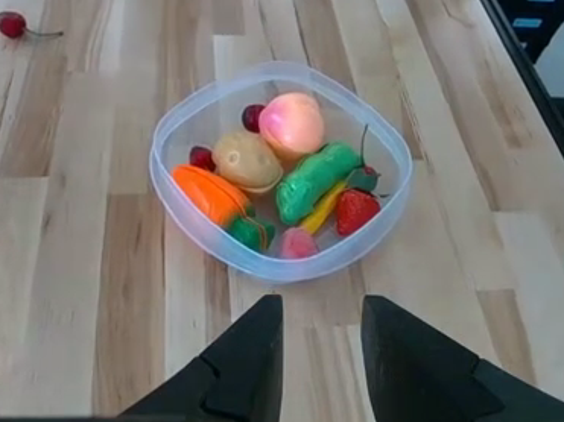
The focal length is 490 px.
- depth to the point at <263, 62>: 49 centimeters
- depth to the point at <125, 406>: 29 centimeters
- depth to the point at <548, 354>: 35 centimeters
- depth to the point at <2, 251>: 34 centimeters
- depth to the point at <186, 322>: 33 centimeters
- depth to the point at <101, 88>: 44 centimeters
